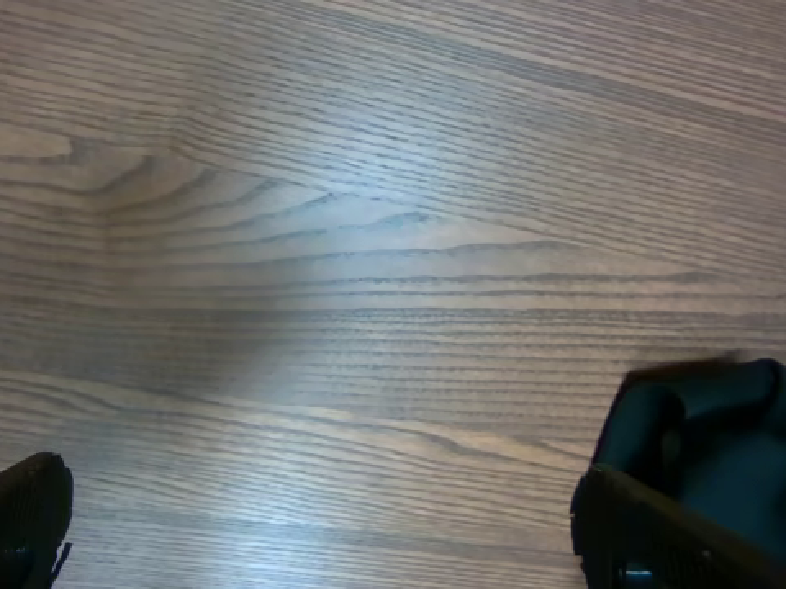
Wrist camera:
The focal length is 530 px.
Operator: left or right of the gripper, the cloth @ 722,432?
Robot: Right.
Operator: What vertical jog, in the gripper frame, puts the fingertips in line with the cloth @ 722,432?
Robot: 130 mm down.
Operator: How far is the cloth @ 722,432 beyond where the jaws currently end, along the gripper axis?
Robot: 166 mm.
